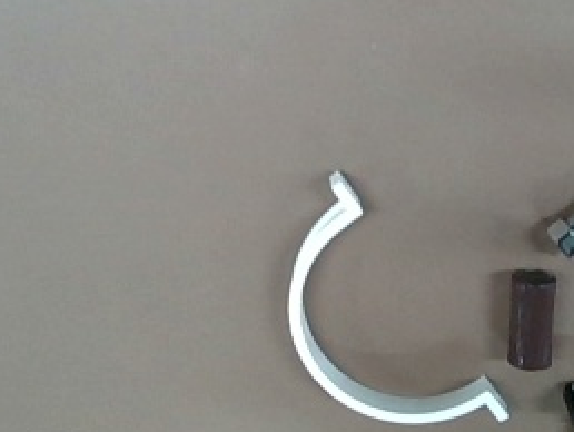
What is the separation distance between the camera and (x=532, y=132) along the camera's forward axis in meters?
0.537

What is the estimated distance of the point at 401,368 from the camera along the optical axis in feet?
1.935

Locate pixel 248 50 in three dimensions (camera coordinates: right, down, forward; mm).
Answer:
(-23, -103, 538)

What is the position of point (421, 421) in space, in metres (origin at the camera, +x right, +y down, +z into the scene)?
(0.091, 0.138, 0.582)

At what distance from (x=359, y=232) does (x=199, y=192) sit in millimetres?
107

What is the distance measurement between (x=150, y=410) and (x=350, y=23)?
29.7cm

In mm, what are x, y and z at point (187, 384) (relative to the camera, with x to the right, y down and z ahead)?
(-65, 113, 605)

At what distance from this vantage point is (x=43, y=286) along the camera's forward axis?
1.947 feet

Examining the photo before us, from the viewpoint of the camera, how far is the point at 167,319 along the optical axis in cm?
59.3

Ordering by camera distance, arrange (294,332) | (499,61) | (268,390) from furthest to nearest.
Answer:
(268,390), (294,332), (499,61)

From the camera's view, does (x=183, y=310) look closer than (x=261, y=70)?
No

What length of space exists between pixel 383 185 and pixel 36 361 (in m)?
0.263

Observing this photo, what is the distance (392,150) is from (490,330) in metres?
0.141

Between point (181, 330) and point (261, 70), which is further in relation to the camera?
point (181, 330)

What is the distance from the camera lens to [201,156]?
560 millimetres

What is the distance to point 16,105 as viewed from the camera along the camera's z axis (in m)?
0.561

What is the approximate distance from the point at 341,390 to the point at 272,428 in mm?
65

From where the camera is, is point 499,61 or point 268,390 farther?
point 268,390

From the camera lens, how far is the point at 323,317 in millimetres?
584

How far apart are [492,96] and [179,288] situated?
0.789ft

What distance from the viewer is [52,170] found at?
1.872 ft

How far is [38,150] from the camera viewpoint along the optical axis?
56.7cm

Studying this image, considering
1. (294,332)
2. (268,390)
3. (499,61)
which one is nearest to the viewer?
(499,61)
